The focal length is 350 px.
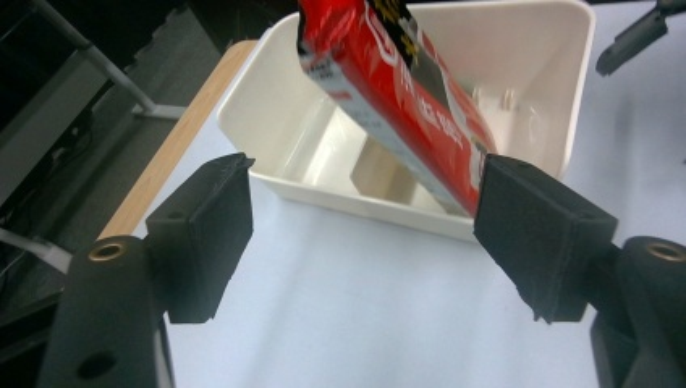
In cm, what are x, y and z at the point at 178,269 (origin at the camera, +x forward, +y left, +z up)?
(7.7, 3.6, -1.6)

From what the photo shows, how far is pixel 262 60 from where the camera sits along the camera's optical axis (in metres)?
0.302

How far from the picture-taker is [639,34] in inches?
8.60

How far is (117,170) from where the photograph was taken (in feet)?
5.364

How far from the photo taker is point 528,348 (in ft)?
0.694

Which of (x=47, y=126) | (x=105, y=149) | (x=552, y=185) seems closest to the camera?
(x=552, y=185)

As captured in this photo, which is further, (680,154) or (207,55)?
(207,55)

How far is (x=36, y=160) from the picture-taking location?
1.400 m

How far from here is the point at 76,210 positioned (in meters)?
1.573

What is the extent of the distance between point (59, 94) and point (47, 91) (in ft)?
0.120

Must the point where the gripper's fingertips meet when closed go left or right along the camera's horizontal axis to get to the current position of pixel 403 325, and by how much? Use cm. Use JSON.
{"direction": "right", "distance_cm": 3.7}

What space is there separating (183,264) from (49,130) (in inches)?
70.55

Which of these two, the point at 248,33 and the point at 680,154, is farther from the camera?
the point at 248,33

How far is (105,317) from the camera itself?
0.181ft

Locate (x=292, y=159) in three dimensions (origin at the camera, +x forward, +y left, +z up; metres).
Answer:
(0.342, 0.050, 0.034)

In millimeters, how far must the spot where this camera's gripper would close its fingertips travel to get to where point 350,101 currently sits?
46

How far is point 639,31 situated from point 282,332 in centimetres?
31.4

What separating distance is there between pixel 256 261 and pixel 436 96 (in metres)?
0.207

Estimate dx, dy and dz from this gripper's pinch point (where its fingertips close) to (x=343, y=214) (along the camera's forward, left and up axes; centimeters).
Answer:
(19.5, 0.4, -2.2)

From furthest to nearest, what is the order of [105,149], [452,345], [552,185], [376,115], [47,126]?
1. [105,149]
2. [47,126]
3. [452,345]
4. [376,115]
5. [552,185]

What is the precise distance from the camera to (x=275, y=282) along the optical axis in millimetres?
290

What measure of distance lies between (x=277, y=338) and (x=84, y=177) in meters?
1.881

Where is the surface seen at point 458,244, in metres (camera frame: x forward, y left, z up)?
(0.258, -0.085, -0.037)

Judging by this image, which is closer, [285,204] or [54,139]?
[285,204]

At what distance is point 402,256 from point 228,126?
0.171 m

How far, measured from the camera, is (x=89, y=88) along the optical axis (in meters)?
1.506

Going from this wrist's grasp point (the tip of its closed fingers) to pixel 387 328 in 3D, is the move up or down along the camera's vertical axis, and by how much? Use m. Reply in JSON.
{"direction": "down", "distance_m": 0.098}
